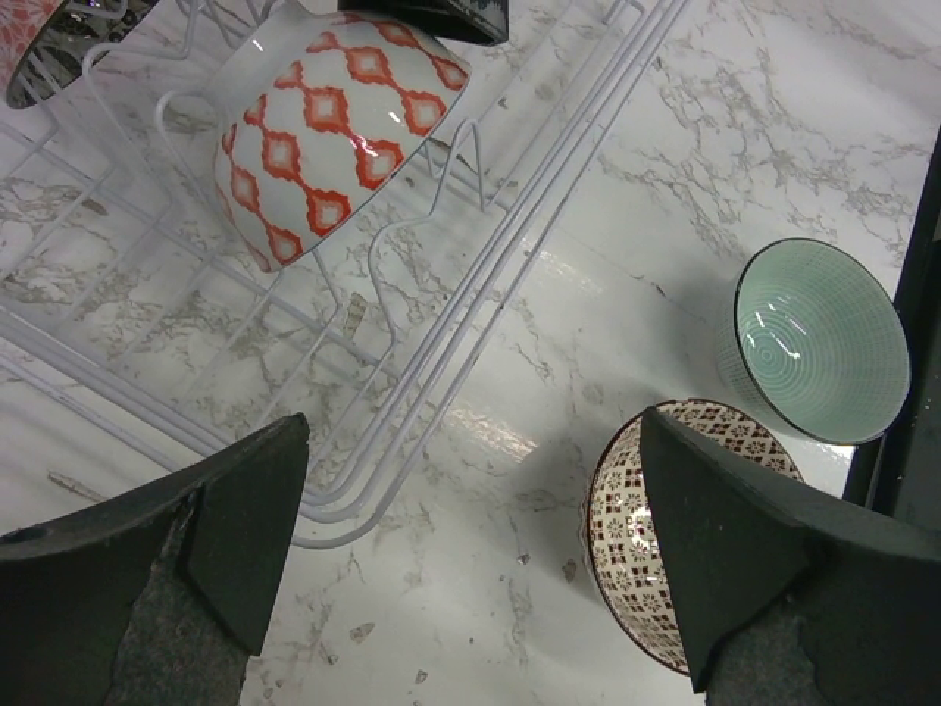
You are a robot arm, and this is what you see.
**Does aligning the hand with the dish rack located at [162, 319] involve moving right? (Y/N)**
N

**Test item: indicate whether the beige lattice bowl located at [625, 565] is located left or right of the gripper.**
right

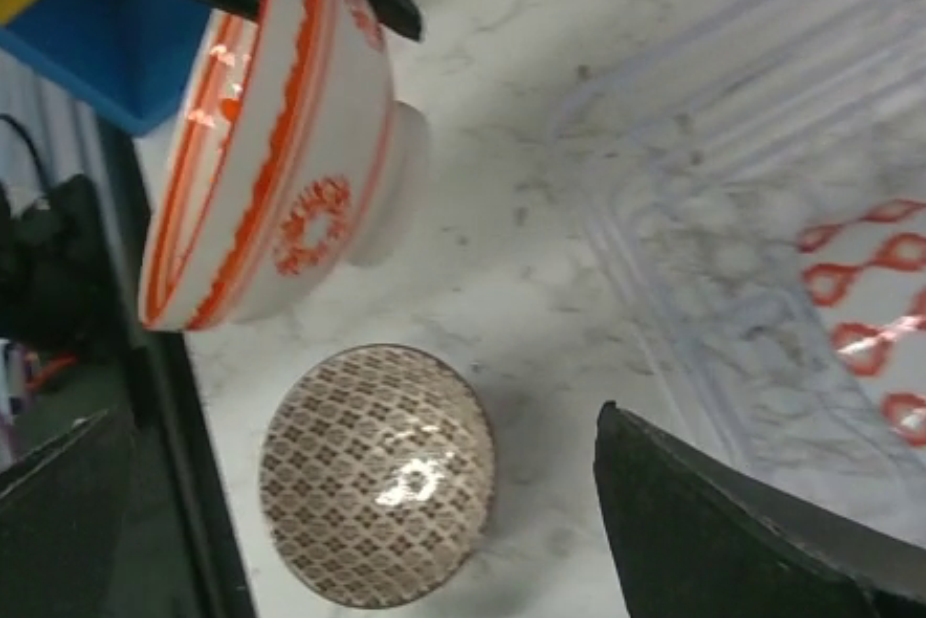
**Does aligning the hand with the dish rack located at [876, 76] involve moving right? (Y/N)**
Y

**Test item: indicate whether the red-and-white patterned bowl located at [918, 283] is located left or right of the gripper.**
right

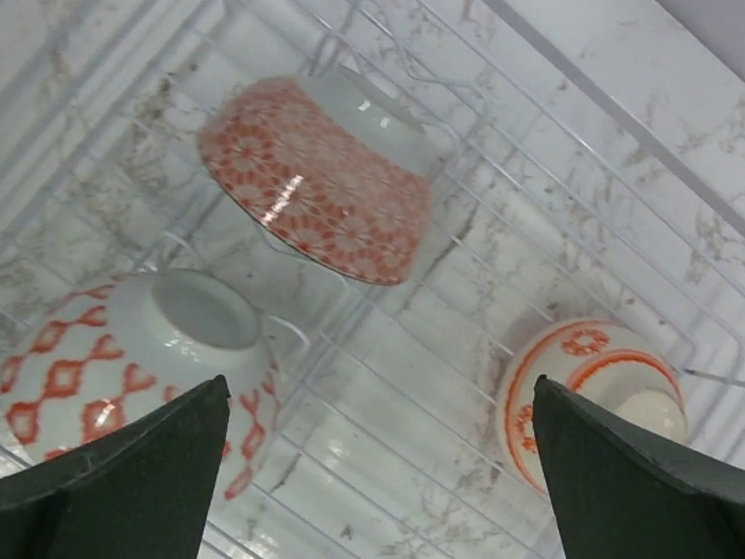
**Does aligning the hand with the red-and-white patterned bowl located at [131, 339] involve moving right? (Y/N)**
N

